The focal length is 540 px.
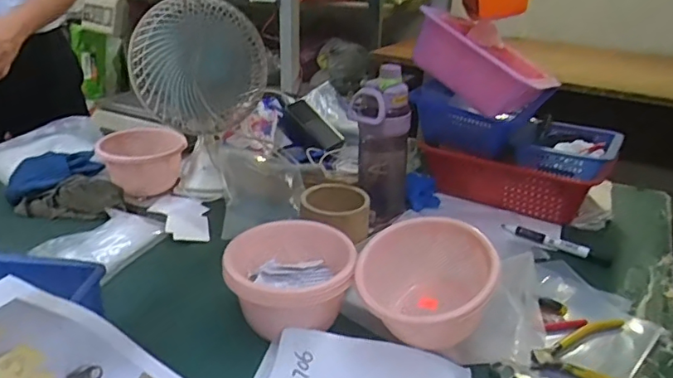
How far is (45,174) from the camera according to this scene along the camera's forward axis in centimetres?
92.5

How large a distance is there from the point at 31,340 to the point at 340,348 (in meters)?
0.309

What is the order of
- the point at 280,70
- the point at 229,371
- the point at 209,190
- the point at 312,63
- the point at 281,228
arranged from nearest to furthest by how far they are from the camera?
1. the point at 229,371
2. the point at 281,228
3. the point at 209,190
4. the point at 280,70
5. the point at 312,63

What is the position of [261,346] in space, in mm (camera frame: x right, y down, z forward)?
(-86, 181, 617)

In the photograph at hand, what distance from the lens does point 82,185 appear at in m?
0.875

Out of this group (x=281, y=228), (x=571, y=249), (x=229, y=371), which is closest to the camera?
(x=229, y=371)

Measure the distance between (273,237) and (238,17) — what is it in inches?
15.56

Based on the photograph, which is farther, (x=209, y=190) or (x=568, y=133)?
(x=568, y=133)

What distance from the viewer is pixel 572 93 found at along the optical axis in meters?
1.999

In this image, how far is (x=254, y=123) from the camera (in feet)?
3.339

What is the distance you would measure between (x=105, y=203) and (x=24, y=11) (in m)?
0.533

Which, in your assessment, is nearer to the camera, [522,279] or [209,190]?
[522,279]

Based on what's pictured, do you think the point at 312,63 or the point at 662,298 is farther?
the point at 312,63

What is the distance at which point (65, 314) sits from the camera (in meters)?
0.555

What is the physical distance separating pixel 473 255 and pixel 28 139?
0.998m

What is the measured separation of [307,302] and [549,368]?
11.07 inches

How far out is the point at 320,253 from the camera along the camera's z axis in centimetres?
69.2

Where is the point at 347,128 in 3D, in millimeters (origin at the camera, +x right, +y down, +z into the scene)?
(23, -121, 1081)

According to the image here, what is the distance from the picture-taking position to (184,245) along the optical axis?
809 mm

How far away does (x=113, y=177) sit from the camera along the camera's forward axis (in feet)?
3.055

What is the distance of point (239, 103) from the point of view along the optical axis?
0.947 m

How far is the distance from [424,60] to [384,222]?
0.293 metres

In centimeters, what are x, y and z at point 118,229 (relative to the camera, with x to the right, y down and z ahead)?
(-33.1, 6.1, 81.6)
